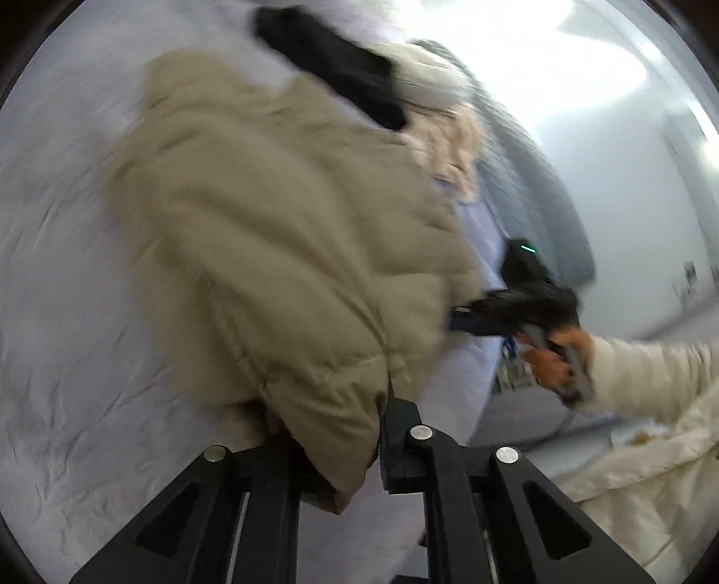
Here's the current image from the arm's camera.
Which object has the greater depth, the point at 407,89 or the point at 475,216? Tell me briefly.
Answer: The point at 475,216 is further away.
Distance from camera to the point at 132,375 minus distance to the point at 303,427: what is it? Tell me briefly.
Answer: 3 cm more distance.
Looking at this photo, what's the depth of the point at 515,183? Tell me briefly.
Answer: It's roughly 102 cm from the lens.
